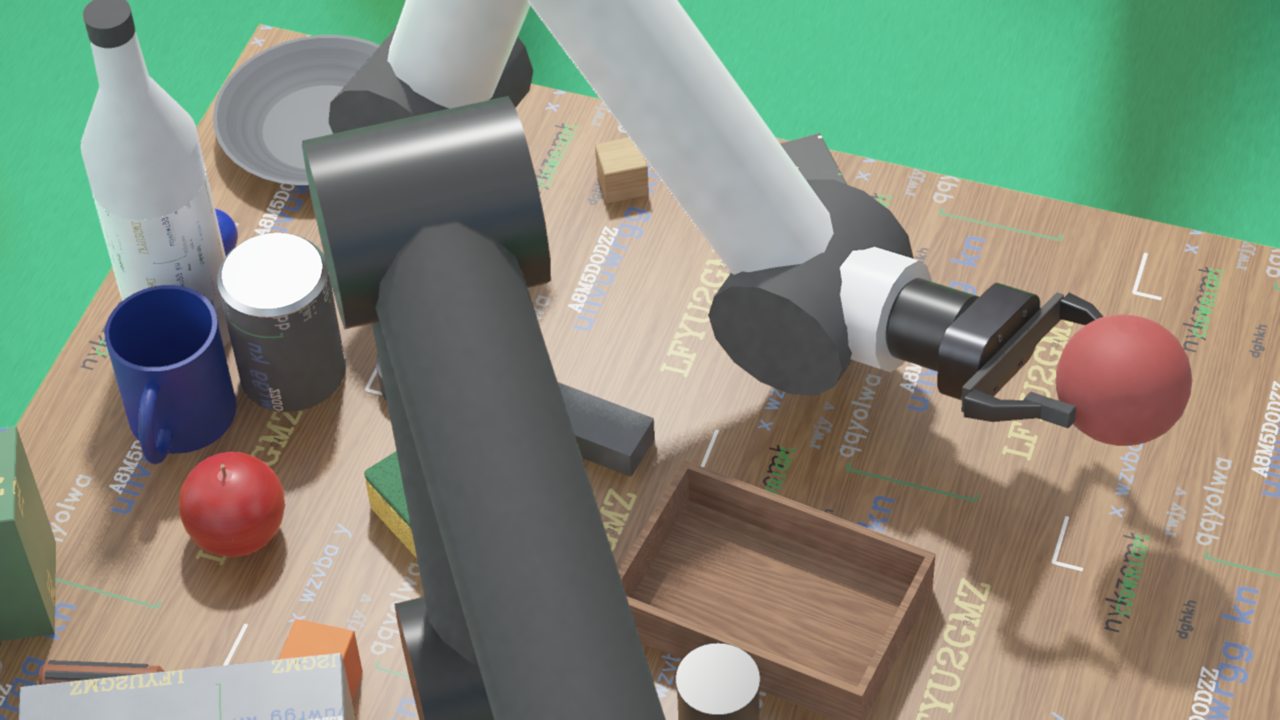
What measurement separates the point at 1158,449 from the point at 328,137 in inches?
28.86

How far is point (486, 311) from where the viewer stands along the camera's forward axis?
1.29m

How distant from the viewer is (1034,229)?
6.490ft

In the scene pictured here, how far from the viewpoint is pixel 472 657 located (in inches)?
58.87

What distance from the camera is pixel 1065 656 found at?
174.8cm

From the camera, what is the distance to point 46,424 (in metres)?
1.90

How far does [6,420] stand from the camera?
267.3cm

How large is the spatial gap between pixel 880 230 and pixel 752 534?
21.7 centimetres

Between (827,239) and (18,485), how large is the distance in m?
0.54

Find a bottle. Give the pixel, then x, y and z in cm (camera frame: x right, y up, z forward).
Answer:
(147, 170), at (-31.8, 12.3, 177.9)

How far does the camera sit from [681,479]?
1798 millimetres

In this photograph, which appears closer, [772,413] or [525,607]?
[525,607]

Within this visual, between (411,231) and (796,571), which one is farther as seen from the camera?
(796,571)

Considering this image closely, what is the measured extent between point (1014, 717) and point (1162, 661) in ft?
0.34

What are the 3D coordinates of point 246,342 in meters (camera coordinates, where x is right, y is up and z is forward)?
(-0.263, 0.012, 1.839)

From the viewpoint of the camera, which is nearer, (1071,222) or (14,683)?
(14,683)

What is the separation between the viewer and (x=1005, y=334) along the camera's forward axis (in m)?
1.75

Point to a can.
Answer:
(282, 322)

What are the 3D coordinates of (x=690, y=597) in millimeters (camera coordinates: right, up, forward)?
(33, -154, 1782)
